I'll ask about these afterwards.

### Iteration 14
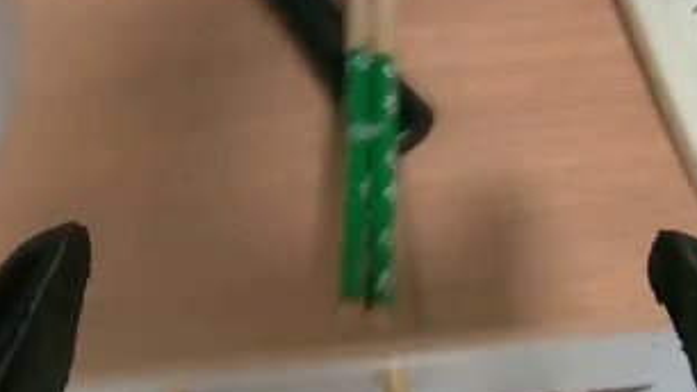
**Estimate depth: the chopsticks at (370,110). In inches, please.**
9.4

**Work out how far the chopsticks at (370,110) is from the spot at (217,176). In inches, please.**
2.1

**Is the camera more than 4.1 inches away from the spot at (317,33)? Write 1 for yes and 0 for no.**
1


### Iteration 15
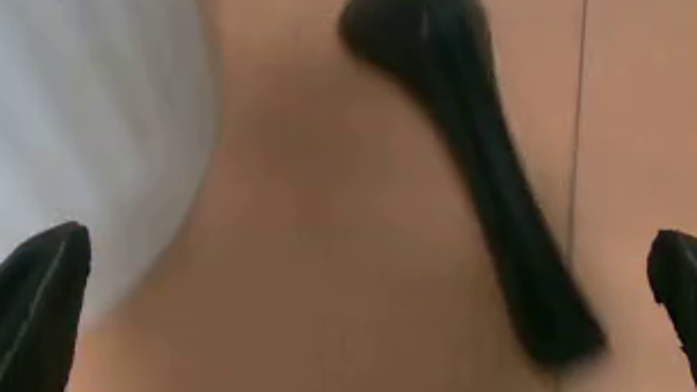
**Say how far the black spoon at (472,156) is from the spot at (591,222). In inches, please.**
1.8

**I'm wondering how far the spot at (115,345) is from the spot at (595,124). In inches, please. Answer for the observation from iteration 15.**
7.4


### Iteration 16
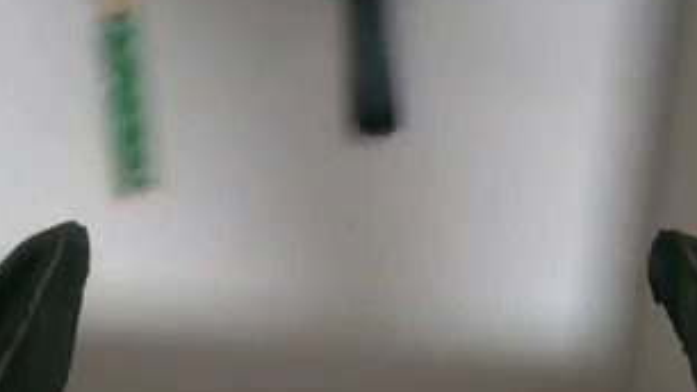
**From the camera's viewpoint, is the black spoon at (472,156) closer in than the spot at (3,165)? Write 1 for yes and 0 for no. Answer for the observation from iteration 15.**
0

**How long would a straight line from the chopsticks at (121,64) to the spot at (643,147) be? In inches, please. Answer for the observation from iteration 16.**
8.9

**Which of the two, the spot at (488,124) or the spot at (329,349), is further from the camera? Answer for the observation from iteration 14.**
spot at (488,124)

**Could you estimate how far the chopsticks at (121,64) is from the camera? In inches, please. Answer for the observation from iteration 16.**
12.9

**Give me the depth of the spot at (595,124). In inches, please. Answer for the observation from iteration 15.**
11.1

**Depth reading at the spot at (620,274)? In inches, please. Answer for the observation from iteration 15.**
9.7

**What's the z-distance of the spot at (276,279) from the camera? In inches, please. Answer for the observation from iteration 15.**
9.4

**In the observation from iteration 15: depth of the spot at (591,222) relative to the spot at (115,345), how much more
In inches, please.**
1.3

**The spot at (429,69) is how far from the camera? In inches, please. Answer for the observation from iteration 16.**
13.0

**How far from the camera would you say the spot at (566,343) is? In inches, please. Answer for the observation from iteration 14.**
8.7

